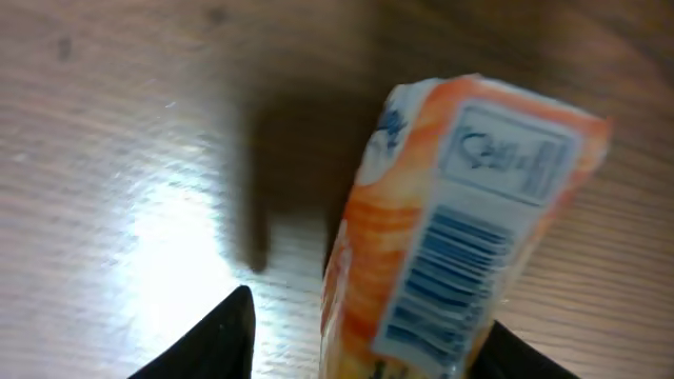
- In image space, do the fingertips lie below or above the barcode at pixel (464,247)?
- below
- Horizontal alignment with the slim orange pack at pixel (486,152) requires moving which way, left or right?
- right
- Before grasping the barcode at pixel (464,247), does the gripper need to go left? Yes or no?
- no
